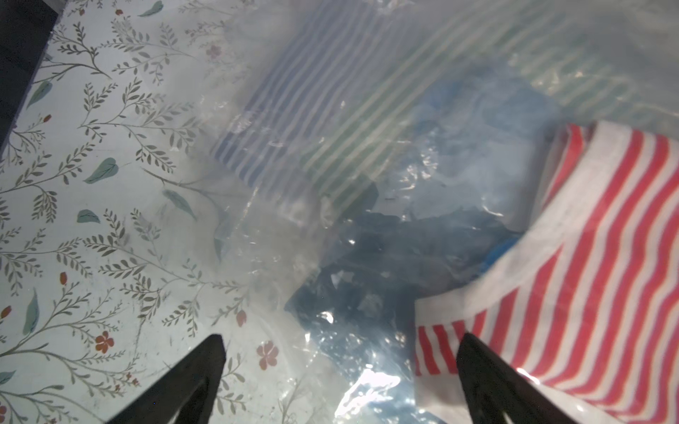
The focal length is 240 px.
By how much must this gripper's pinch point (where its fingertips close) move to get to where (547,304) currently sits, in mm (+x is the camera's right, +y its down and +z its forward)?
(92, -12, 9)

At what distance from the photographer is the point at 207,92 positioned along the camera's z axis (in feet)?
0.727

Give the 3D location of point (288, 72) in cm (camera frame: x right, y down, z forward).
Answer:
(-4.6, -11.9, 21.7)

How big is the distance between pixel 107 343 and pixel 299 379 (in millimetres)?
152

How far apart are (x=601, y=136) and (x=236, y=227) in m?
0.219

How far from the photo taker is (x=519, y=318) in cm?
10.6

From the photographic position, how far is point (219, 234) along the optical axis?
19.2 cm

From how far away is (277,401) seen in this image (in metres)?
0.162

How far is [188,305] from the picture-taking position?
7.16 inches

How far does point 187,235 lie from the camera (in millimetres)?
194

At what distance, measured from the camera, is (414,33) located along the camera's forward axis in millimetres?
211

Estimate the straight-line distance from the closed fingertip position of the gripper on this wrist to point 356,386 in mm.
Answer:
89

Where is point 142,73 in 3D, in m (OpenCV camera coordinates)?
(-0.195, -0.127, 0.234)

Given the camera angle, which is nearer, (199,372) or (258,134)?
(199,372)

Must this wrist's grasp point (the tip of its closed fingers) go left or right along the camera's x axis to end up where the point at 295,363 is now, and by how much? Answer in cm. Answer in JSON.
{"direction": "left", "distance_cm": 3.1}

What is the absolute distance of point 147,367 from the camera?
0.175 meters

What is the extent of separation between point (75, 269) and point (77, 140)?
0.375ft

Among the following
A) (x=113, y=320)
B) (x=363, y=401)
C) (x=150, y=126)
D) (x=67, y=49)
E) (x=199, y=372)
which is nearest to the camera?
(x=199, y=372)

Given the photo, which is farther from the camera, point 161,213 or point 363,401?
point 161,213

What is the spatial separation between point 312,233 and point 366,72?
5.47 inches

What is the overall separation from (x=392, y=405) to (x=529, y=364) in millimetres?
90

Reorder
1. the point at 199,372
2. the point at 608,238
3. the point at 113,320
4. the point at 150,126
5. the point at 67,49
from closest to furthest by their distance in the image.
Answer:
the point at 199,372 < the point at 608,238 < the point at 113,320 < the point at 150,126 < the point at 67,49

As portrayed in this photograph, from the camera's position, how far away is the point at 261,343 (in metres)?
0.171

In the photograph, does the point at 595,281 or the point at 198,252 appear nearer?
the point at 595,281

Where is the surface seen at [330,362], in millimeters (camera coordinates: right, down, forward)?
(-6, 98, 165)

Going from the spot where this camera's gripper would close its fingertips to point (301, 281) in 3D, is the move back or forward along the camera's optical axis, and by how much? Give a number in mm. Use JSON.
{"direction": "forward", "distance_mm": 82}
